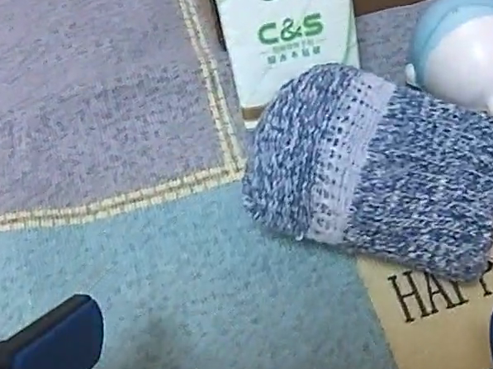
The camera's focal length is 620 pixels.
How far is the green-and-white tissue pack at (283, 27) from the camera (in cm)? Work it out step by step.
Actual size ≈ 4.5 cm
Endpoints: (225, 42), (353, 11)
Apparent size = √((353 - 225)² + (42 - 11)²) = 132 px
Distance from the camera = focal length × actual size / apparent size = 620 × 4.5 / 132 = 21.1 cm
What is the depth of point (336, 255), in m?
0.201
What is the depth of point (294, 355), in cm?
18.2
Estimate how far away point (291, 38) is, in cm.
20.7
